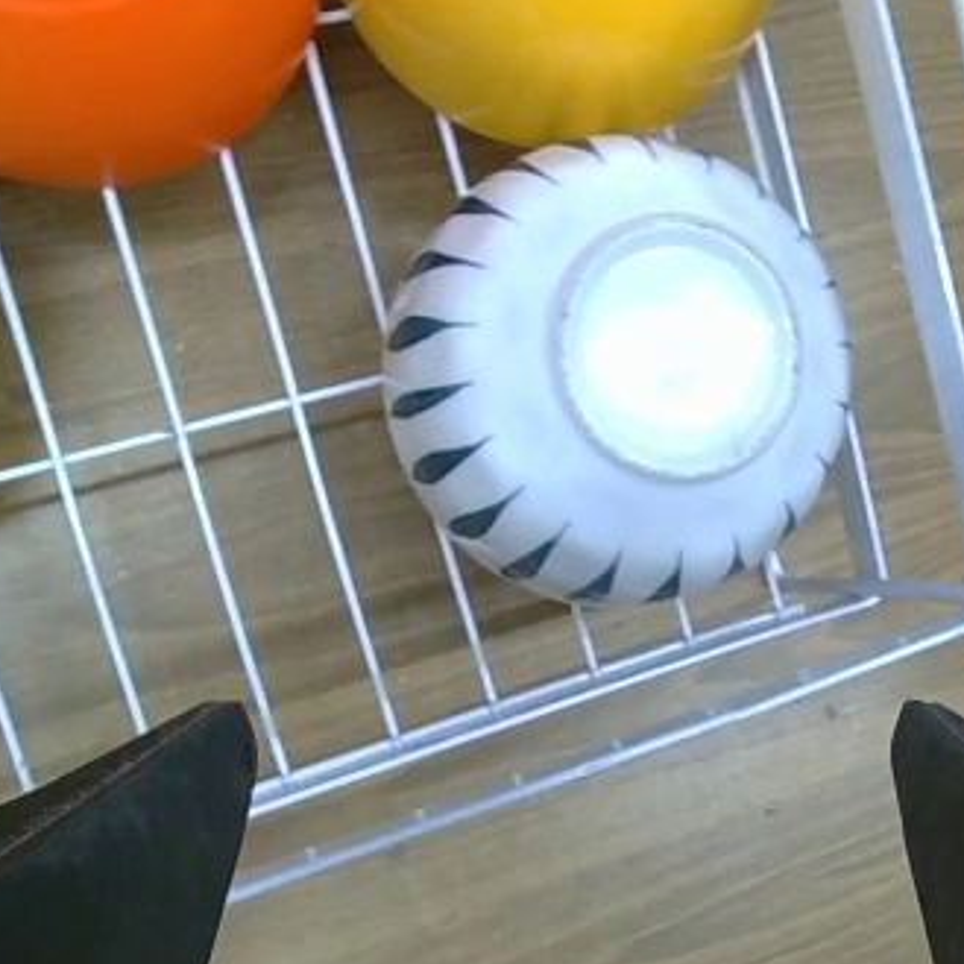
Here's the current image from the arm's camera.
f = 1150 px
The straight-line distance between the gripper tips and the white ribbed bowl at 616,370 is 4.1 in.
